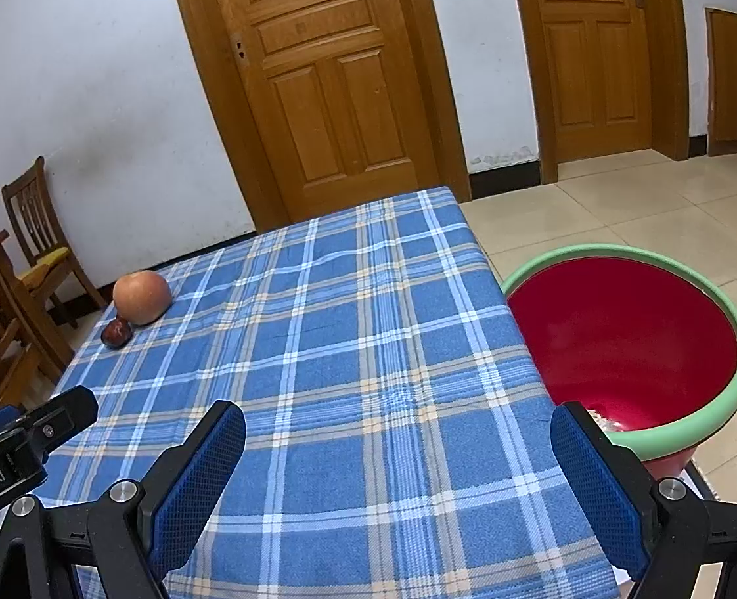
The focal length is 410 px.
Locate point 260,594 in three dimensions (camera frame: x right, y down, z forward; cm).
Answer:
(-6.4, 16.4, 17.7)

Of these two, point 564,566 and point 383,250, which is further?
point 383,250

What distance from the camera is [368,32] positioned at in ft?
4.884

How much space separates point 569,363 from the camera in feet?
1.418

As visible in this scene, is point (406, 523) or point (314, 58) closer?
point (406, 523)

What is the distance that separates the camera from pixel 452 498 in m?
0.201

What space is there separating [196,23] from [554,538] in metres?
1.781

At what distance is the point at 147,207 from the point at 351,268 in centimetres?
164.2

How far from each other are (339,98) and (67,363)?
1.617 m

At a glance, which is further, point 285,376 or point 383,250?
point 383,250

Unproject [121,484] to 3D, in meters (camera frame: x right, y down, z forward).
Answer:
(-0.055, 0.040, 0.070)

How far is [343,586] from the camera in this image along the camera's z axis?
174 mm

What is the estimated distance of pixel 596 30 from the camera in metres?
1.438

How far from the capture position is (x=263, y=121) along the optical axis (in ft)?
5.594

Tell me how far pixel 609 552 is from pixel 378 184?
194.7cm

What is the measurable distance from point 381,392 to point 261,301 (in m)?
0.196

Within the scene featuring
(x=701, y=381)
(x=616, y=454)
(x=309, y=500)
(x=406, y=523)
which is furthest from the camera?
(x=701, y=381)

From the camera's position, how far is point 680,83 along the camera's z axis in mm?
1386

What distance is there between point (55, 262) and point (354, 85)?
1.611 m

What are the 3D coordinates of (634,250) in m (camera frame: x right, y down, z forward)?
(0.267, -0.049, 0.343)

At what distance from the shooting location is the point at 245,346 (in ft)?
1.199

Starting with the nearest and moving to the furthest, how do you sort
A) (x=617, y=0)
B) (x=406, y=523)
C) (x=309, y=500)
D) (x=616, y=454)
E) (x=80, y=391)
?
(x=616, y=454)
(x=80, y=391)
(x=406, y=523)
(x=309, y=500)
(x=617, y=0)

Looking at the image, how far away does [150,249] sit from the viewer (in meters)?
1.778
